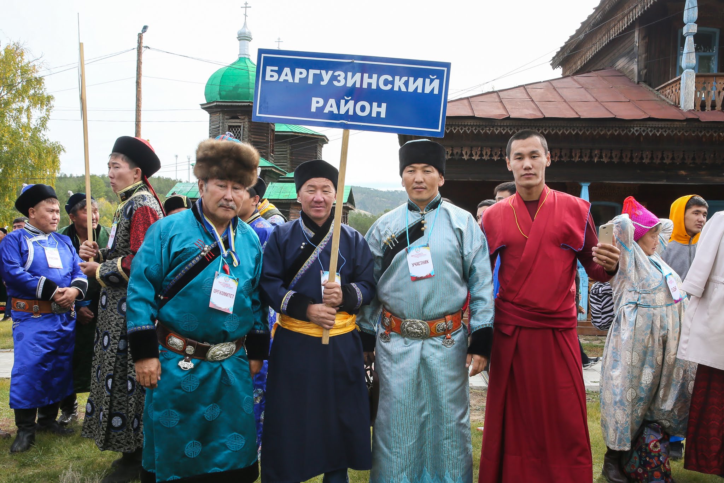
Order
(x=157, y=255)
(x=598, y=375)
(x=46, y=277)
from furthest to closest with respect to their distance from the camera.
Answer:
(x=598, y=375), (x=46, y=277), (x=157, y=255)

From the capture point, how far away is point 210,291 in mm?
2475

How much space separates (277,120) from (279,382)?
132cm

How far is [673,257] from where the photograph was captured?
530 centimetres

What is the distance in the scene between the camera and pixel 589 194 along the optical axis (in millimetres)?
10172

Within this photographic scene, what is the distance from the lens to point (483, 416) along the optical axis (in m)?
4.86

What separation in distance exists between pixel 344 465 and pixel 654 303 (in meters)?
2.32

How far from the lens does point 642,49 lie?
1070 cm

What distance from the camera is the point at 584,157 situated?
9016mm

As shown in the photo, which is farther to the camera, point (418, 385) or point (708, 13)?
point (708, 13)

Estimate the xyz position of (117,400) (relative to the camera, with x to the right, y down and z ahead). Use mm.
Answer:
(-1515, 987, 3145)

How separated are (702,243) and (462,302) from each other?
1741 mm

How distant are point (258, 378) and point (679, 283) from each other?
3036 millimetres

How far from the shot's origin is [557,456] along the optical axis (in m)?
2.67

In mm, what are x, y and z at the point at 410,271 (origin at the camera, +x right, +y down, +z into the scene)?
(263, 162, 2740)

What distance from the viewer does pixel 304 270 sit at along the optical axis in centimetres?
270

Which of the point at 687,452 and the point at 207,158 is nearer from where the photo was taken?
the point at 207,158

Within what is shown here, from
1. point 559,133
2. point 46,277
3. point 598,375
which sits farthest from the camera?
point 559,133

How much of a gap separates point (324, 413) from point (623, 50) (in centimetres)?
1220

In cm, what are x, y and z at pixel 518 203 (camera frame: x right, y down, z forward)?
(93, -23, 302)

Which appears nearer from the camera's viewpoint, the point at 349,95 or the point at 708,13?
the point at 349,95

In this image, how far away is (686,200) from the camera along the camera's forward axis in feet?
15.8

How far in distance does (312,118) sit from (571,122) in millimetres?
7352
